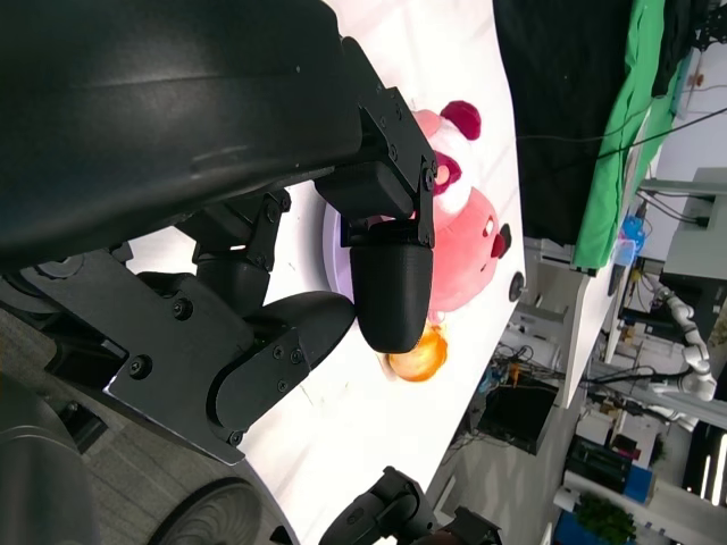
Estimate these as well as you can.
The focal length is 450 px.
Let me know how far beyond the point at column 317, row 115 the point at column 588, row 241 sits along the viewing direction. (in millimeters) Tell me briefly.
925 millimetres farther.
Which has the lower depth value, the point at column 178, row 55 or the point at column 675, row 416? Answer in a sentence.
Pretty sure it's the point at column 178, row 55.
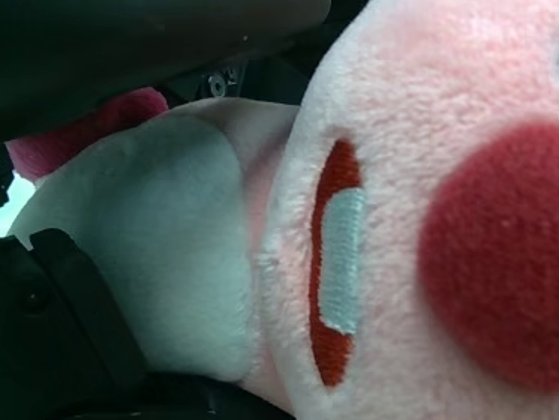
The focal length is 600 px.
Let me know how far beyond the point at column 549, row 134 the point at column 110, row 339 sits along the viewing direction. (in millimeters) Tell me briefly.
23 millimetres farther.
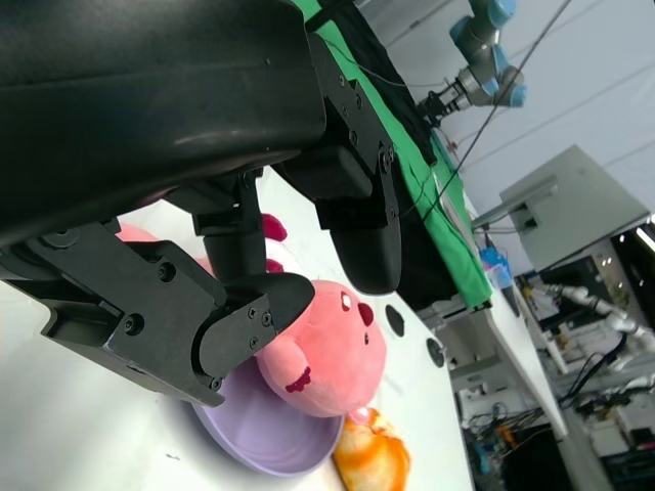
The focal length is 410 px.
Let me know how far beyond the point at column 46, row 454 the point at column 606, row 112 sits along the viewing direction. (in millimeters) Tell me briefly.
1797 millimetres farther.
